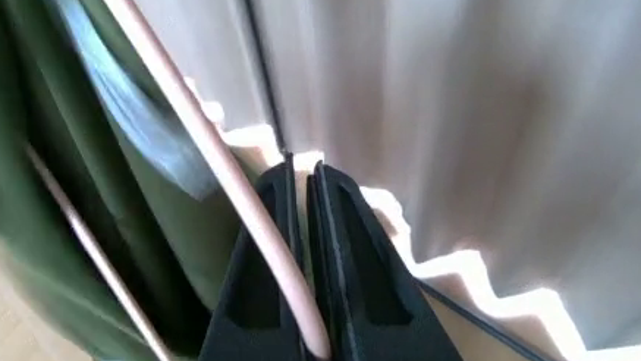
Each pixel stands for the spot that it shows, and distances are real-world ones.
how far apart the point at (495, 291) and the point at (349, 163) 416 millimetres
Let me know whether the point at (349, 163) is farther from the camera than 400 millimetres. Reply YES or NO. YES
Which is farther out, the point at (371, 90) or the point at (495, 291)? The point at (495, 291)
